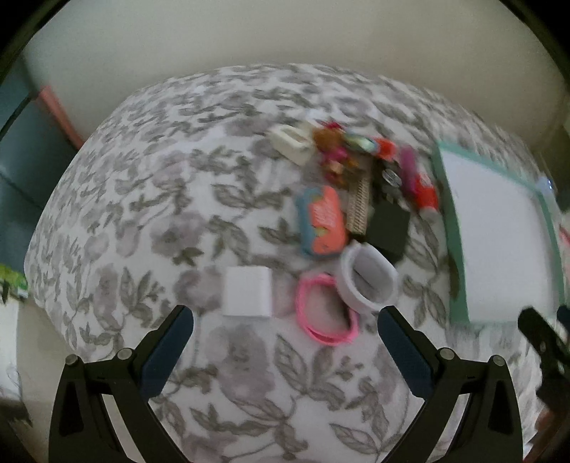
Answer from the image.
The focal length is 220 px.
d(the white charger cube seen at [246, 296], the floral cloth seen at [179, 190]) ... 17.8cm
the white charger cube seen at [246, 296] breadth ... 4.0cm
